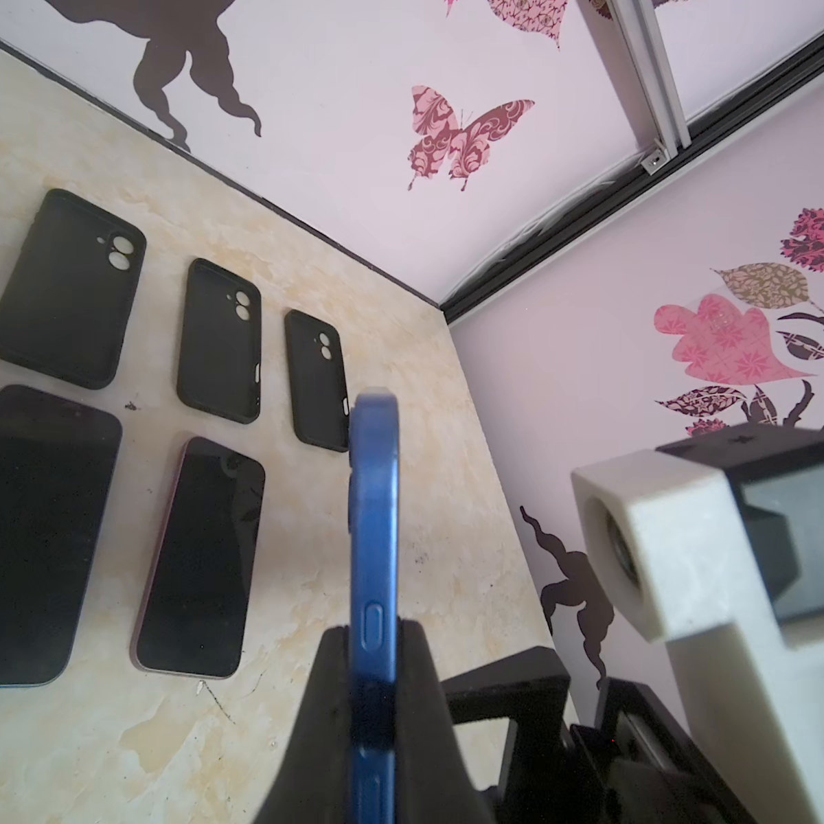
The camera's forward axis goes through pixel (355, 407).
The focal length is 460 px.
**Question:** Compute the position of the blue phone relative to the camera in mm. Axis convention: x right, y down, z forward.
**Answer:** (2, 4, 75)

